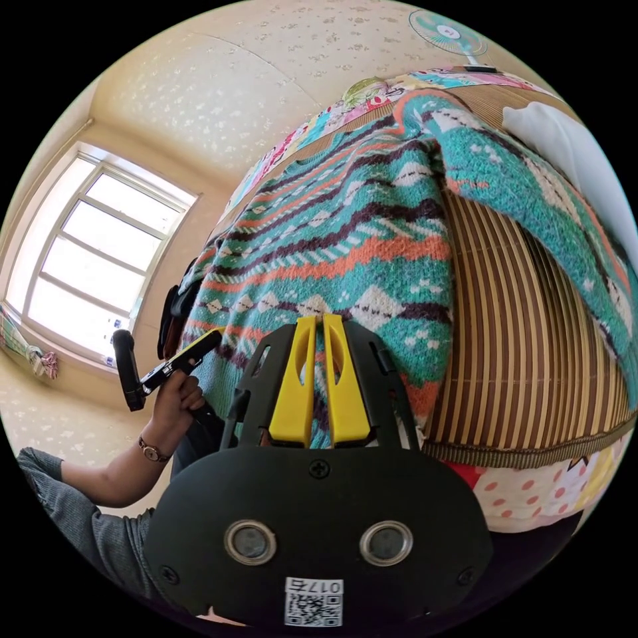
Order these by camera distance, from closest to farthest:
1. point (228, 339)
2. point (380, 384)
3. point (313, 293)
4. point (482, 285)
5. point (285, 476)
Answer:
point (285, 476)
point (380, 384)
point (482, 285)
point (313, 293)
point (228, 339)

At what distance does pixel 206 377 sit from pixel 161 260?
170.4cm

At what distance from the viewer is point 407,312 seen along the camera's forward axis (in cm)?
12.2

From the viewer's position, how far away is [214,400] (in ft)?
0.896

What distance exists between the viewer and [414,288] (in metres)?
0.124

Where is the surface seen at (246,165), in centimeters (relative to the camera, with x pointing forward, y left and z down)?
(145.5, 76.8, -169.0)

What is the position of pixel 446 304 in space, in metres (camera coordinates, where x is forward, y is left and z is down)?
(0.112, -0.088, -0.015)

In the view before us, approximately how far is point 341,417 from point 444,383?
0.337 ft

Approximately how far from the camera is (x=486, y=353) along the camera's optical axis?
10.3cm

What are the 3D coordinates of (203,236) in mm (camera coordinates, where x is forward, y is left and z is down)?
(1502, 1141, -879)

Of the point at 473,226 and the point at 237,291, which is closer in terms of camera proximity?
the point at 473,226

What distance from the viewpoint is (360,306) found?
0.146m

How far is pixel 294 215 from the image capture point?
1.068 feet

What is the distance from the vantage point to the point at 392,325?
0.125 meters

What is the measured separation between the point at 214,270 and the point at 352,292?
0.403 m

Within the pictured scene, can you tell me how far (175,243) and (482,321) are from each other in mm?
2074

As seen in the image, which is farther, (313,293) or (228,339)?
(228,339)

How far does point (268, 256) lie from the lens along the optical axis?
31.6 cm

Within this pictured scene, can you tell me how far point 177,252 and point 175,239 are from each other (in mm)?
135

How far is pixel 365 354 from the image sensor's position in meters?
0.091

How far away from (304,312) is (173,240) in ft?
6.357

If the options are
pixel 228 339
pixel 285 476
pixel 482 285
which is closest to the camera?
pixel 285 476

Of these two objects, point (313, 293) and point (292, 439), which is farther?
point (313, 293)
